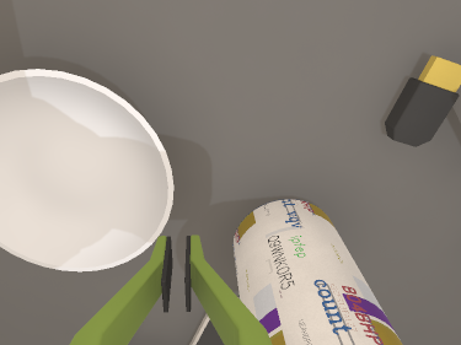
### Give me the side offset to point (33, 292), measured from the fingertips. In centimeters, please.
Probably 11.1 centimeters to the left.

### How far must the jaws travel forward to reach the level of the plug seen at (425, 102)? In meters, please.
0.045 meters more.

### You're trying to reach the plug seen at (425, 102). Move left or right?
right

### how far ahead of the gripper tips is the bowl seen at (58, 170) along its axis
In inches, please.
Estimated 2.3 inches.

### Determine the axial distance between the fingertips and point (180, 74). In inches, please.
Looks like 2.3 inches.

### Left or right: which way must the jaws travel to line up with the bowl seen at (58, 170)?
I'd say left.

